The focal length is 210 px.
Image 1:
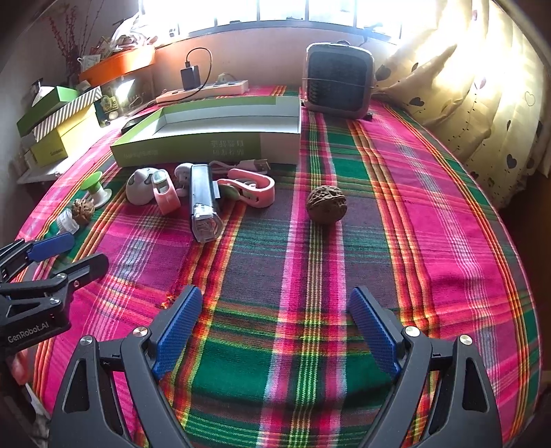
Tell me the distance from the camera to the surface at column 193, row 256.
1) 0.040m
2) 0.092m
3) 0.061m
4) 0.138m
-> 4
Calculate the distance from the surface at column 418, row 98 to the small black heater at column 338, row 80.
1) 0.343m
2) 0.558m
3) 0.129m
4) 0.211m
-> 1
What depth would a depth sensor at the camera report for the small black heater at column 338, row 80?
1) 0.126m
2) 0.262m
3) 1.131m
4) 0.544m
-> 2
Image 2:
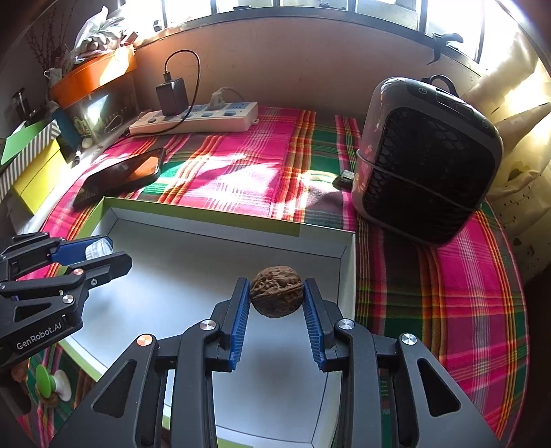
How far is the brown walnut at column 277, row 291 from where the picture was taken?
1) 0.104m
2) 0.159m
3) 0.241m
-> 1
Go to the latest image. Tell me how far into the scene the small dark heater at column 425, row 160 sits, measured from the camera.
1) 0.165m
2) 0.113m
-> 2
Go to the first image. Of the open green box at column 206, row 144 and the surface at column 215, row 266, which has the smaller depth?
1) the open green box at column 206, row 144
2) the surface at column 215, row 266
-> 2
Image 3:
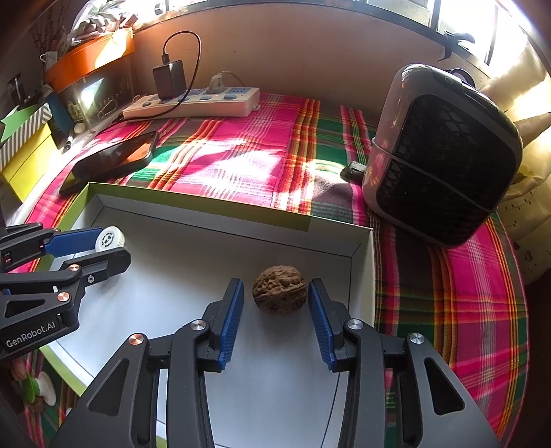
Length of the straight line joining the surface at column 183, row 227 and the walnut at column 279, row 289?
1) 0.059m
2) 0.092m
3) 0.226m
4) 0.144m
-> 2
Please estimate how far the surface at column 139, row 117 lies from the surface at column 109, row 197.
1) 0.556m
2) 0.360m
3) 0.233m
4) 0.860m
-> 3
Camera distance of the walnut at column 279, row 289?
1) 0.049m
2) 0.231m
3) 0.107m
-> 3
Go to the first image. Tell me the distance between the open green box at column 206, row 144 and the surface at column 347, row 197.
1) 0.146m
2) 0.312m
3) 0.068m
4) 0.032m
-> 1
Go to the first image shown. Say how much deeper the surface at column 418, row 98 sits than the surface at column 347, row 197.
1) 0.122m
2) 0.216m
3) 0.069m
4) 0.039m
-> 2
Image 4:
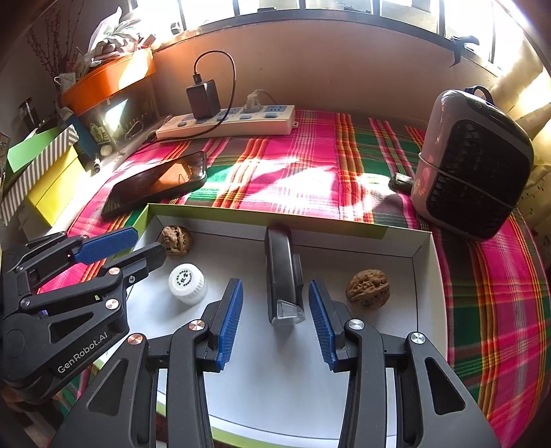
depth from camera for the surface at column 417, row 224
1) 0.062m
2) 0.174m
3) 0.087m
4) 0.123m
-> 2
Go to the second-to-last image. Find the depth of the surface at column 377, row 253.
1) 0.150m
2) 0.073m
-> 1
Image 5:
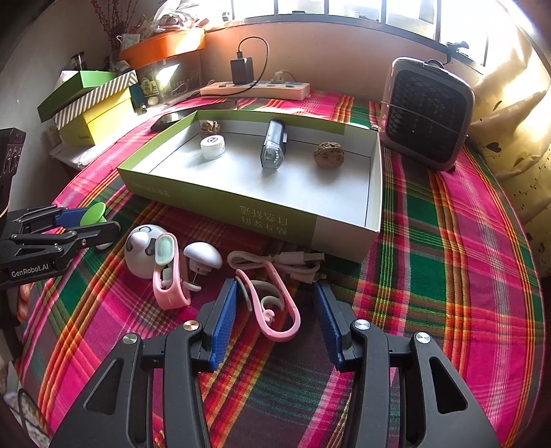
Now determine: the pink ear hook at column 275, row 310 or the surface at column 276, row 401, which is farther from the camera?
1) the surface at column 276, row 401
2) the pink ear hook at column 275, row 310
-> 2
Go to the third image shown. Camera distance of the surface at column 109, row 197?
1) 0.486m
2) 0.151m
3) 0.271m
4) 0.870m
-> 2
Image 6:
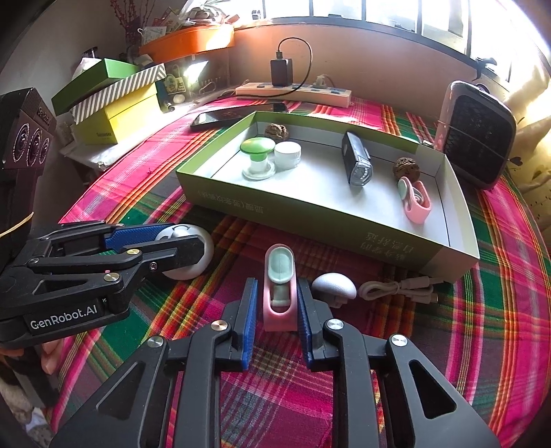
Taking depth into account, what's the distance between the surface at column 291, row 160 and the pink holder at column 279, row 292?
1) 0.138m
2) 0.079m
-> 1
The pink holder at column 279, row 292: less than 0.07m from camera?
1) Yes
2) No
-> 2
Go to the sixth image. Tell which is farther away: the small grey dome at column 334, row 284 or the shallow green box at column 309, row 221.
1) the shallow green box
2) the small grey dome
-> 1
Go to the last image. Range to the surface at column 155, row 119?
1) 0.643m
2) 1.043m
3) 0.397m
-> 3
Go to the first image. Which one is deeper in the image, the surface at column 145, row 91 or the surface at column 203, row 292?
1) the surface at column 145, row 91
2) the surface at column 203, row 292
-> 1
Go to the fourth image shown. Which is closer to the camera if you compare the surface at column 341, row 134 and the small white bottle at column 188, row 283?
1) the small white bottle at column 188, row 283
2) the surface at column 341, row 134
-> 1
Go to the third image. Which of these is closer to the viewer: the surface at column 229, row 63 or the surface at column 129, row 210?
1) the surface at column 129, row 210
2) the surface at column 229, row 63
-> 1
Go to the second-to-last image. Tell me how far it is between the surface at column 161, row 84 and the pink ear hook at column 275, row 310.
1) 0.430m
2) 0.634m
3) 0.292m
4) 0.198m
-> 2
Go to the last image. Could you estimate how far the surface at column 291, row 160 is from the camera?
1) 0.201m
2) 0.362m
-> 1
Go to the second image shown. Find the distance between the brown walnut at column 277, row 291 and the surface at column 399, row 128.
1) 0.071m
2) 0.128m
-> 2
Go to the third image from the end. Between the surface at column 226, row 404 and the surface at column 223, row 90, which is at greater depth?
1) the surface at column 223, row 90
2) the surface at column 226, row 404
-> 1
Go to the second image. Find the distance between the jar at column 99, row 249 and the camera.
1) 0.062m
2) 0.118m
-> 2
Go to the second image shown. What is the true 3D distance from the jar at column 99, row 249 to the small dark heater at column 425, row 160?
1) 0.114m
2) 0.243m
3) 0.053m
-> 2
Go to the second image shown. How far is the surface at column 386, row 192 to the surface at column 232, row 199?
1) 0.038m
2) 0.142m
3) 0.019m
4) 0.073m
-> 2
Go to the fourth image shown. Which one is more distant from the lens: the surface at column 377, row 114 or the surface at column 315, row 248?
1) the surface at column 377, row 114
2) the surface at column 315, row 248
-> 1
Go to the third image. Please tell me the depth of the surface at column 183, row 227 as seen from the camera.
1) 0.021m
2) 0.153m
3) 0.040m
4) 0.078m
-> 2
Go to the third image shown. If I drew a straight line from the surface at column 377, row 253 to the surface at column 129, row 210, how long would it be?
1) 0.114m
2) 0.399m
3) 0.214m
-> 3
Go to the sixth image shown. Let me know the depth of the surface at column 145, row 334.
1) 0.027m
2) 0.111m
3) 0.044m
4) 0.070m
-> 2
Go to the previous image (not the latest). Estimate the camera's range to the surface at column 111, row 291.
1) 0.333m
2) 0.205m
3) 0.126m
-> 3
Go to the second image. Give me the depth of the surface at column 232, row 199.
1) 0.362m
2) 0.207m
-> 2
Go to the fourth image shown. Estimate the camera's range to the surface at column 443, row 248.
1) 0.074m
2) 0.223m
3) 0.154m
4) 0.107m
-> 3
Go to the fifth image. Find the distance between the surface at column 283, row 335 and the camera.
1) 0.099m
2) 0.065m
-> 1
